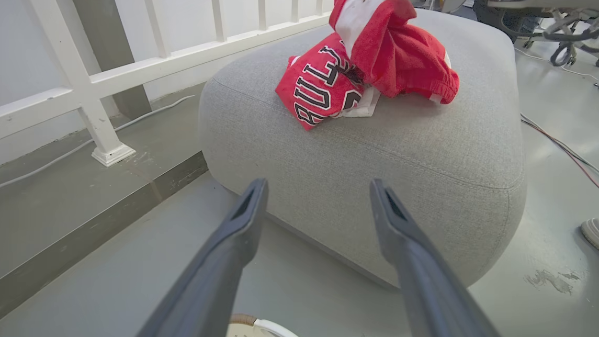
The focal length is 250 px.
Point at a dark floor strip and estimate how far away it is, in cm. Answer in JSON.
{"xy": [80, 254], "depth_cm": 48.4}
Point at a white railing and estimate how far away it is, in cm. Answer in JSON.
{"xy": [80, 87], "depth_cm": 49.4}
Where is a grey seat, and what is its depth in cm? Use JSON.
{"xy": [446, 144], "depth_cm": 32.3}
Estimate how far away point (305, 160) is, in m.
0.371
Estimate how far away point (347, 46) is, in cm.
26.3
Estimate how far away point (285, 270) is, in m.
0.523
